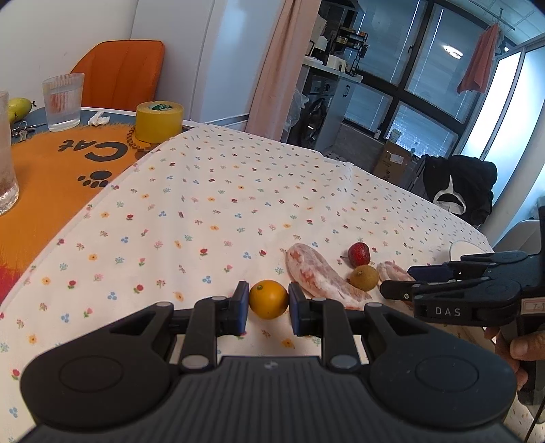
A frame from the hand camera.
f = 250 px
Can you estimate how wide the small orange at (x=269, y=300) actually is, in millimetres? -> Approximately 23 millimetres.
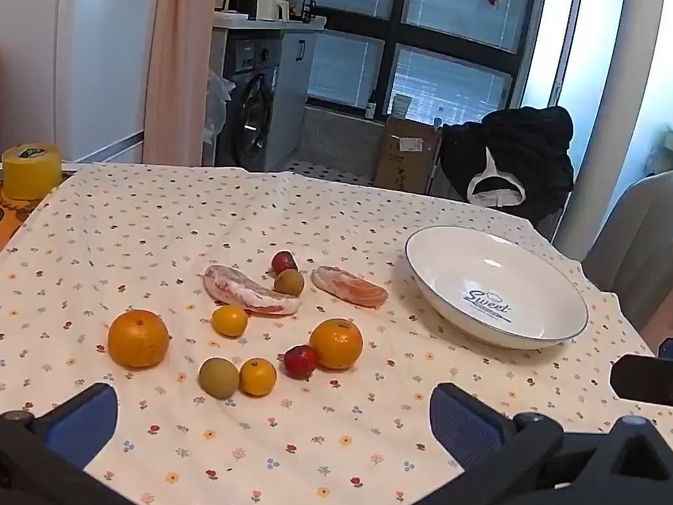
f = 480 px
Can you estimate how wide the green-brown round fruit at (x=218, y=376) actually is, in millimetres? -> Approximately 27 millimetres.
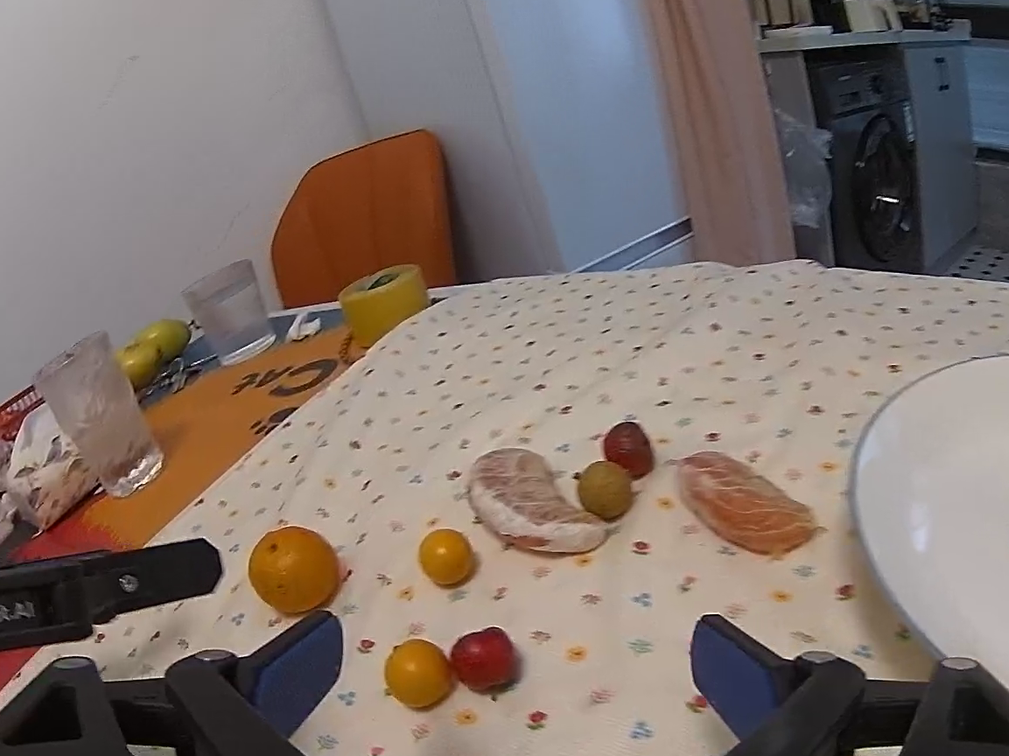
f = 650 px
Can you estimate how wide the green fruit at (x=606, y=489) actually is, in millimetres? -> Approximately 26 millimetres.
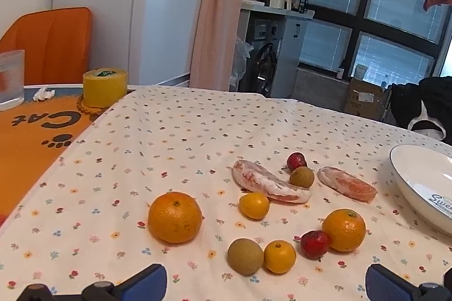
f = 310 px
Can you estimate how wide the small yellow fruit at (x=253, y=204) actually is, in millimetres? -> Approximately 27 millimetres.
